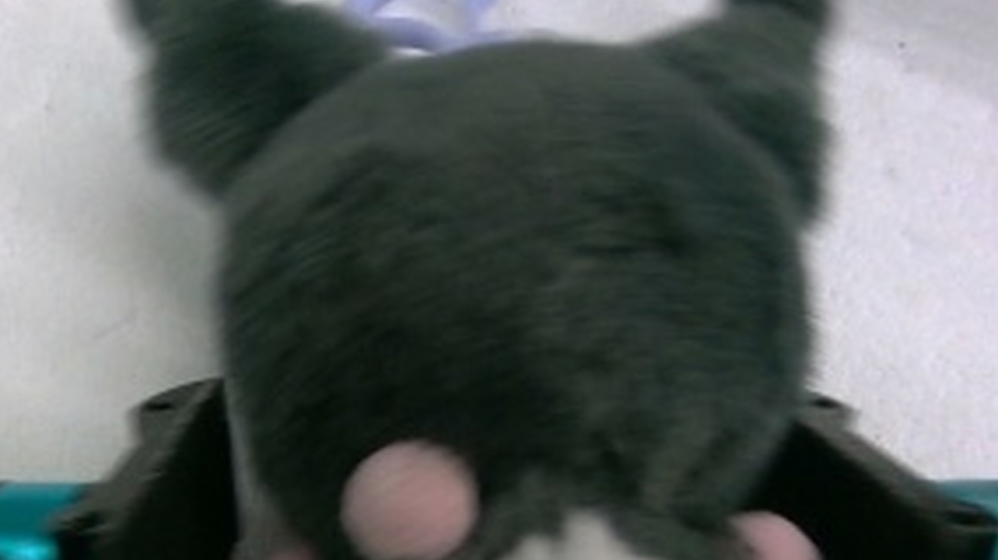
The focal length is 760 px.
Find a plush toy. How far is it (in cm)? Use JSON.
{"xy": [520, 211], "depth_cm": 6.3}
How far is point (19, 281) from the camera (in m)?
0.118
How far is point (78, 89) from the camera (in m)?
0.127
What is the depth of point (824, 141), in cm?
9.4
